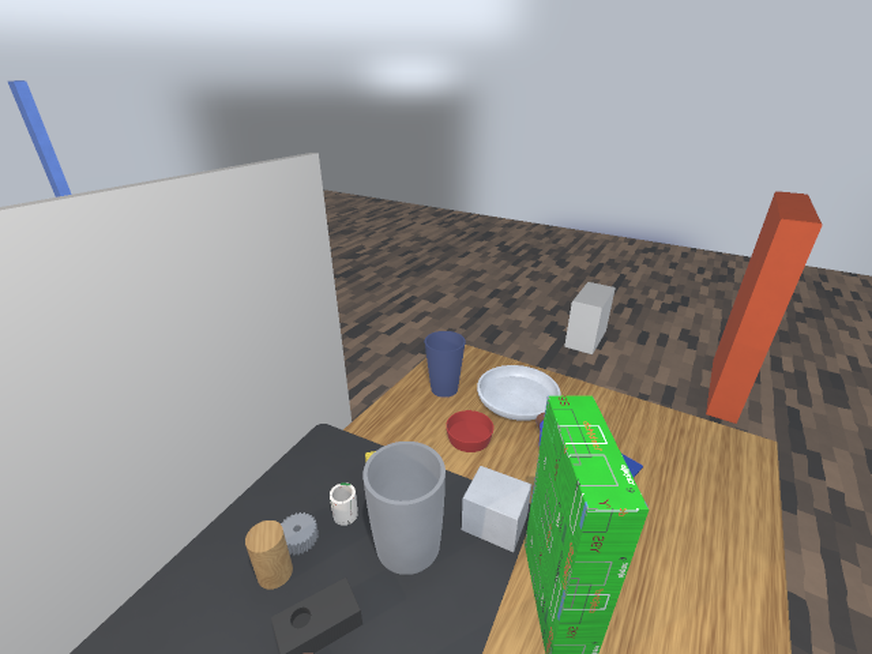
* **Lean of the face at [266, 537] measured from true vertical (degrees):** 90°
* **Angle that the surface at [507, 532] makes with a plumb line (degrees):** 0°
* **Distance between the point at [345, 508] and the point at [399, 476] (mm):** 82 mm
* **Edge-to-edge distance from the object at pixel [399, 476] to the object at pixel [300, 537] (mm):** 71 mm
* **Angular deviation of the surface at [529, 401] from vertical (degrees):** 90°
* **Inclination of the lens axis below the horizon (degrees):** 29°
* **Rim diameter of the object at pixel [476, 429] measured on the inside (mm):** 70 mm
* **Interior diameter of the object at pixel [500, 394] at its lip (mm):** 133 mm
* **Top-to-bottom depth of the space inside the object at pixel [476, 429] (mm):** 17 mm
